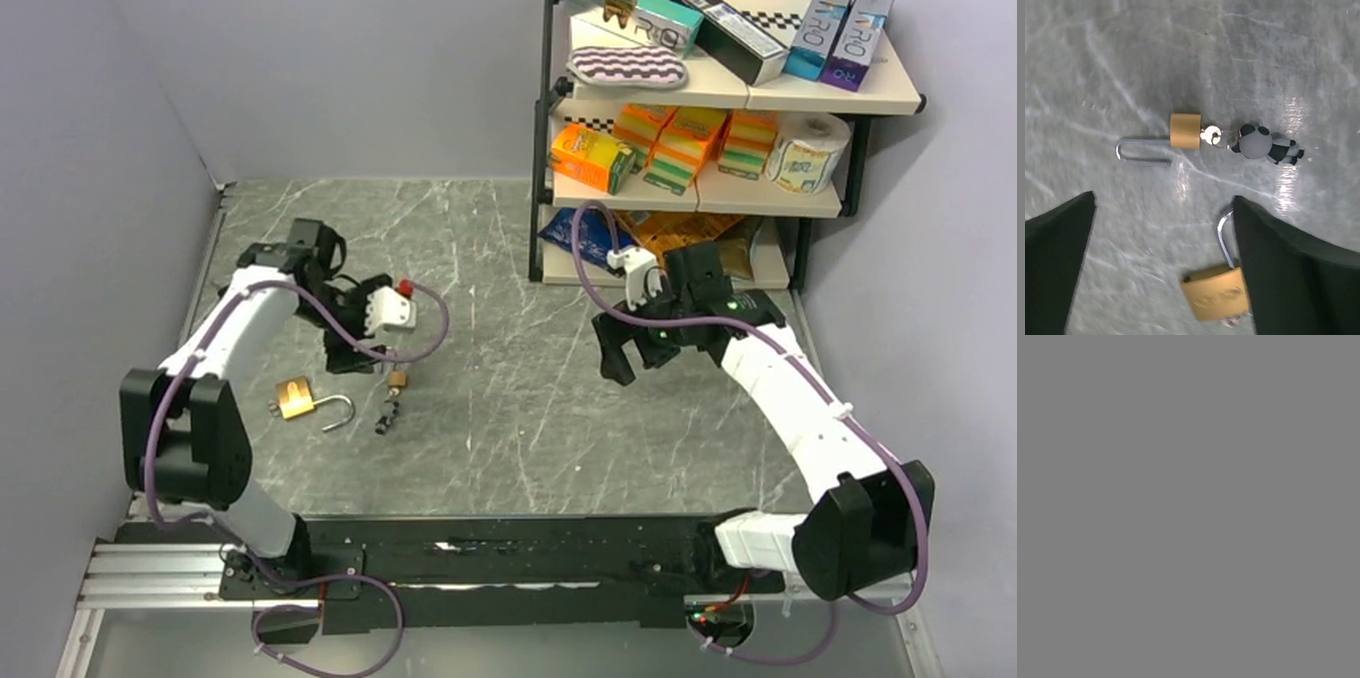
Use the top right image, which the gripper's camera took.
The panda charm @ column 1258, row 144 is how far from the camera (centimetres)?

About 22.5 centimetres.

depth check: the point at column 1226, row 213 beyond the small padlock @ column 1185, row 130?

yes

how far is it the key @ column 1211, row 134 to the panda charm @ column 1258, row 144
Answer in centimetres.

I get 4.0 centimetres.

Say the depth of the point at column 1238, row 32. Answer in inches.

Somewhere near 8.6 inches.

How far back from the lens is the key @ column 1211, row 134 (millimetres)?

It's roughly 236 millimetres from the lens.

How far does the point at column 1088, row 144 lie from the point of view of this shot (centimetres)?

It's 25.4 centimetres away.

